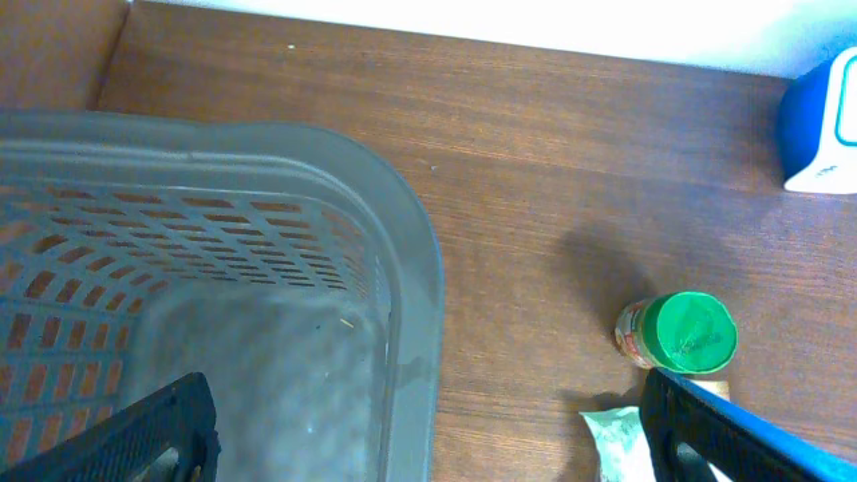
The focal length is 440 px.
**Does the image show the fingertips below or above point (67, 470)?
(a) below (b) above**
(b)

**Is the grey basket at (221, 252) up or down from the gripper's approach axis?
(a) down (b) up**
(a)

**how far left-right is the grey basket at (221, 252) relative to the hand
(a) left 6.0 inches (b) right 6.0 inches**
(a)

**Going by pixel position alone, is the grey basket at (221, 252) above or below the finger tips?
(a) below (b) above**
(b)

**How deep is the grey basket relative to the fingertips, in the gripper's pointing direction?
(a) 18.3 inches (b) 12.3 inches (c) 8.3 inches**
(c)

